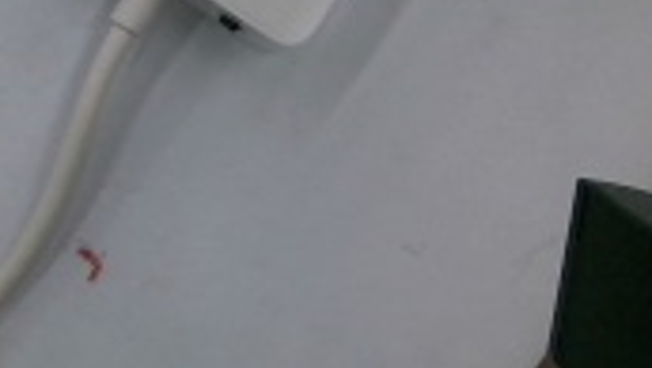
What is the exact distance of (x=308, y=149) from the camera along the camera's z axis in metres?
0.257

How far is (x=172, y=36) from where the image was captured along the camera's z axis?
0.242 metres

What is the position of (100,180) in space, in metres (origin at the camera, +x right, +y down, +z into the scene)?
(-0.068, -0.001, 0.242)

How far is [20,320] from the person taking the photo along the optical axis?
0.241 meters

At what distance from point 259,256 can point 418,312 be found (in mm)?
56

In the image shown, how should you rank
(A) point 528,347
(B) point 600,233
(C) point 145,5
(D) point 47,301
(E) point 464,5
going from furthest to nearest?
(A) point 528,347
(E) point 464,5
(D) point 47,301
(C) point 145,5
(B) point 600,233

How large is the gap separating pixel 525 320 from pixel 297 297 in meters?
0.077

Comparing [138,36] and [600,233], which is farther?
[138,36]

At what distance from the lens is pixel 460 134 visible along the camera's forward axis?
26.9cm

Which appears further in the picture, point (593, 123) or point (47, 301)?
point (593, 123)

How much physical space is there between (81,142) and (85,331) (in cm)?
6.1

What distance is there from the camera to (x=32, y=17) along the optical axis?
23.1 cm

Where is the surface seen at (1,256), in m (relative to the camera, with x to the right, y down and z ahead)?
(-0.098, 0.022, 0.237)

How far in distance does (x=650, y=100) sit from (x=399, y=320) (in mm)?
106

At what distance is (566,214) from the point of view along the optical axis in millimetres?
282

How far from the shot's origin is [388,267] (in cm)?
26.9

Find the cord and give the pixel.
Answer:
[73, 161]

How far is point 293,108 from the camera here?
0.255m
